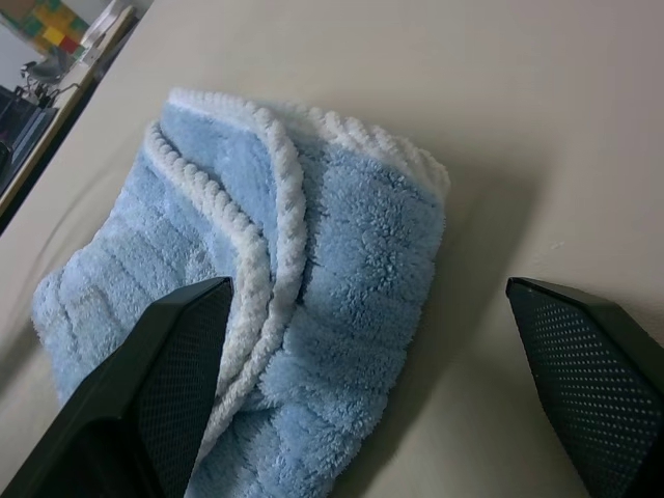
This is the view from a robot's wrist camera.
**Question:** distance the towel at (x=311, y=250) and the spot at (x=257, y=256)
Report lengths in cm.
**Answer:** 1.7 centimeters

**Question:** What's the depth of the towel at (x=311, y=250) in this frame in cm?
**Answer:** 10.1 centimeters

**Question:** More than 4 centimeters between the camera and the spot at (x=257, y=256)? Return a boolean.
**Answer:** true

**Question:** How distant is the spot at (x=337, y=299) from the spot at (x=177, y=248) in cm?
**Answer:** 8.6 centimeters

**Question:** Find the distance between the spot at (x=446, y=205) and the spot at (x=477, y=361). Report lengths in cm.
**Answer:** 4.6 centimeters

